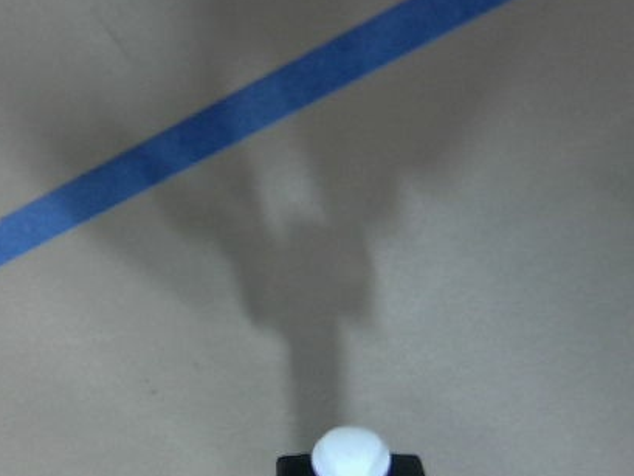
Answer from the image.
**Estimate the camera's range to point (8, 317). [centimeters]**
19.0 centimeters.

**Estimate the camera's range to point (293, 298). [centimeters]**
19.0 centimeters.

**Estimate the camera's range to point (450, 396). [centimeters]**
21.2 centimeters.

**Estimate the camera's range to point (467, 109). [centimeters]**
16.2 centimeters.

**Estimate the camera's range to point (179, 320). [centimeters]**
19.2 centimeters.

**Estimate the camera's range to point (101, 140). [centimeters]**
16.3 centimeters.

